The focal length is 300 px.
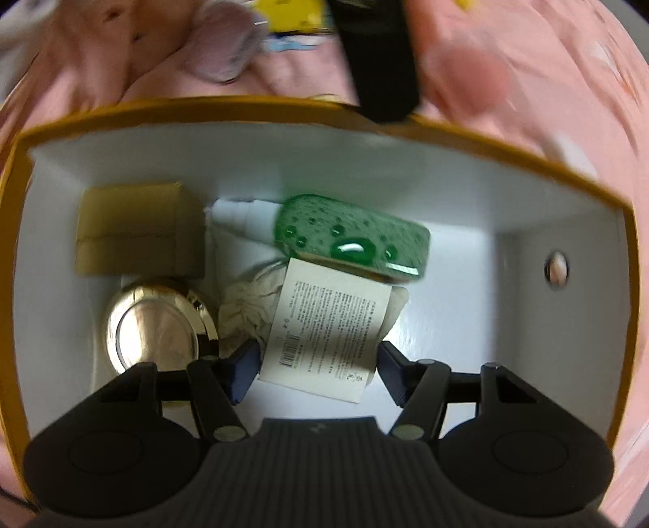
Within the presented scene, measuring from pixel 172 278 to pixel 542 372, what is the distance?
0.826 feet

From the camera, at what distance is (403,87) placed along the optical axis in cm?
6.6

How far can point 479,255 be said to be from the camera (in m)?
0.203

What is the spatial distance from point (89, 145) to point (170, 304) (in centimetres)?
9.6

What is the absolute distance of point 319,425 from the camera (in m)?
0.056

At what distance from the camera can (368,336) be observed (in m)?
0.148

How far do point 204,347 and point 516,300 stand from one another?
0.223 meters

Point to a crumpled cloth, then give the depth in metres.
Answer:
(248, 305), 0.163 metres

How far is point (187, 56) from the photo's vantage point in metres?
0.164

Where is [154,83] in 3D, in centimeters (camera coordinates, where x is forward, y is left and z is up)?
(16.5, 11.9, 13.9)

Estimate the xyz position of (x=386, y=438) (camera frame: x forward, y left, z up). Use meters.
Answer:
(0.052, -0.013, -0.032)

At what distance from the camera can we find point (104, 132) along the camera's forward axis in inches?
3.40

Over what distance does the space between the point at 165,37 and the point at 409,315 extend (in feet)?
0.903

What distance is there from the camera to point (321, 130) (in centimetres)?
9.8

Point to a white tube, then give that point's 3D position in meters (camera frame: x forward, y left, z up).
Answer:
[248, 217], at (0.176, 0.042, 0.034)

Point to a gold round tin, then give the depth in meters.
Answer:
(156, 325), 0.156 meters

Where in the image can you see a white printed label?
(325, 329)

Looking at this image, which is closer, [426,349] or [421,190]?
[421,190]

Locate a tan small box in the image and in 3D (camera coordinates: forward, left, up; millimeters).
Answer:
[130,232], at (132, 96, 21)

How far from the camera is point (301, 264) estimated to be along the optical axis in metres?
0.154

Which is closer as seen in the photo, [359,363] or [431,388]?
[431,388]

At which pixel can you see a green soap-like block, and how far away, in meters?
(353, 240), 0.153 meters

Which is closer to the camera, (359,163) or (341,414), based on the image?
(359,163)
